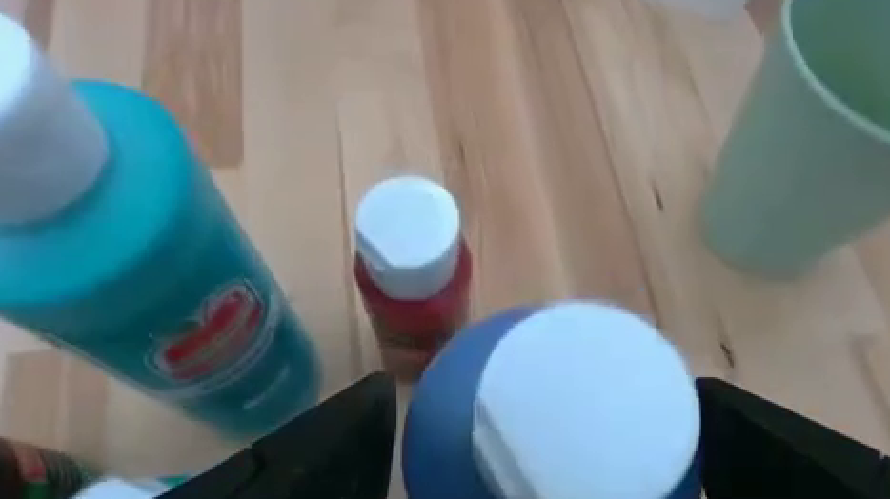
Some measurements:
To nest the taller teal paint bottle at (88, 252) onto the white-capped blue paint bottle at (549, 454), which horizontal direction must the taller teal paint bottle at (88, 252) move as the camera sees it: right or left?
1) right 2) left
Answer: 1
Would it be correct to say the taller teal paint bottle at (88, 252) sits farther from the lens than the white-capped blue paint bottle at (549, 454)?
1) yes 2) no
Answer: 1
To start with the rightmost of the two items in the image, which should the arm pick up, the white-capped blue paint bottle at (549, 454) or the taller teal paint bottle at (88, 252)?
1) the white-capped blue paint bottle 2) the taller teal paint bottle
Answer: 1
Scanning the photo from top to bottom, which of the white-capped blue paint bottle at (549, 454) or the taller teal paint bottle at (88, 252) would you reach last?
1) the white-capped blue paint bottle 2) the taller teal paint bottle
Answer: 1
Ranking the objects by how close they appear to the image's bottom edge, closest first, does the small red paint bottle at (408, 267) rank above the white-capped blue paint bottle at (549, 454)?
1) no 2) yes
Answer: 1
